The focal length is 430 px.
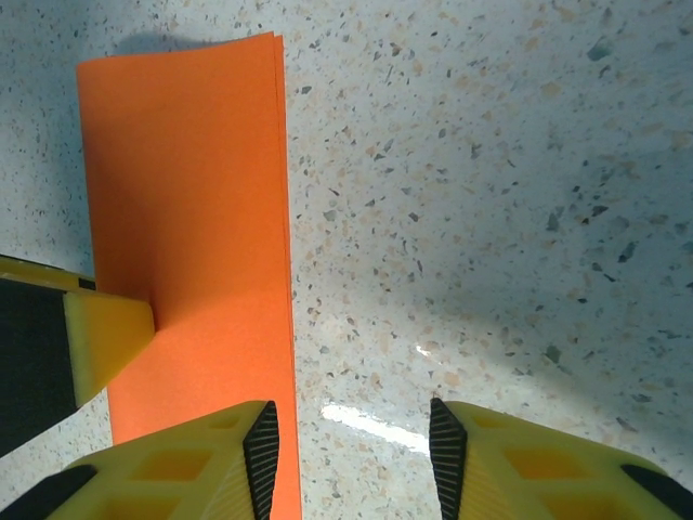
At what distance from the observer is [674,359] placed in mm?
89

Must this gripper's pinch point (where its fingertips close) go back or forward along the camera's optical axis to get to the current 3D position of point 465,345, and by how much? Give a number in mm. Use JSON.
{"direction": "forward", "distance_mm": 19}

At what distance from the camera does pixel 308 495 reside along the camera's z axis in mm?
149

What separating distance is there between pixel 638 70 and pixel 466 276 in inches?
2.25

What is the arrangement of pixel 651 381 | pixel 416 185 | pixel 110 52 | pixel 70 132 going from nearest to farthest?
pixel 651 381
pixel 416 185
pixel 110 52
pixel 70 132

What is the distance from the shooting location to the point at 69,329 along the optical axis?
12.3 cm

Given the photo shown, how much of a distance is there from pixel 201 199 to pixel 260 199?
0.089 feet

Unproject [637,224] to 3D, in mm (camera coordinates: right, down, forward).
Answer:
(62, -8, 89)

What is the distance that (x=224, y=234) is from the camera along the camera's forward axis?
152mm

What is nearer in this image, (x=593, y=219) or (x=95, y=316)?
(x=593, y=219)

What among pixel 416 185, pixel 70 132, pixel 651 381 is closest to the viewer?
pixel 651 381

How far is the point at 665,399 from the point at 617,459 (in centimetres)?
3.9

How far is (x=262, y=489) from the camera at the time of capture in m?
0.082

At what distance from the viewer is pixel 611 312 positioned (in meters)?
0.094

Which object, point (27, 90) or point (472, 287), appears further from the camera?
point (27, 90)

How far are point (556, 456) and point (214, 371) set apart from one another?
0.420 feet

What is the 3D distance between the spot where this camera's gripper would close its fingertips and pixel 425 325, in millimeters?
36

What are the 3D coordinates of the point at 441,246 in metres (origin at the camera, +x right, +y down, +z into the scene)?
(0.025, -0.005, 0.113)

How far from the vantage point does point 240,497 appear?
0.067 metres

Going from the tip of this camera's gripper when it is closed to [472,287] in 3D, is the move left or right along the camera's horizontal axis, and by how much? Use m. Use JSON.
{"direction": "right", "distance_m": 0.031}

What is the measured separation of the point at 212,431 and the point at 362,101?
93 millimetres

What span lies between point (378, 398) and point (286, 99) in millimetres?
97

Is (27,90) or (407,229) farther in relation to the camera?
(27,90)

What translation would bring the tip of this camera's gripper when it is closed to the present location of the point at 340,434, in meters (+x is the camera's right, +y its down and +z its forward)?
(-0.004, 0.021, 0.045)

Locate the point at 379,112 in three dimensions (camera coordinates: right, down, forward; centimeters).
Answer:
(0.9, -4.2, 11.7)

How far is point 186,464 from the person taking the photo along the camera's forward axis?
0.071m

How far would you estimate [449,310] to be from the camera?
113 millimetres
